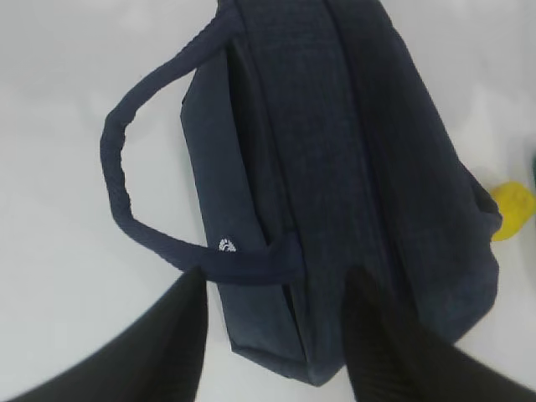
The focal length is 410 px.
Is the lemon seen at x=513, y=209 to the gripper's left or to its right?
Right.
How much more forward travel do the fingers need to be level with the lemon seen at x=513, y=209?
268 millimeters.
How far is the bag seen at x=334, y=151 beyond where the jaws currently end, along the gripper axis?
84 millimeters.
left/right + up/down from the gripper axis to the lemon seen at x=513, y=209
232 millimeters to the right and 88 millimeters down.
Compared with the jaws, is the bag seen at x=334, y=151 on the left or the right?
Right.
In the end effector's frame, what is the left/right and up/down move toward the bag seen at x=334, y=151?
27 millimeters to the right and 23 millimeters up.
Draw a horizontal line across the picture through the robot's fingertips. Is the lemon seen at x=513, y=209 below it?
No.
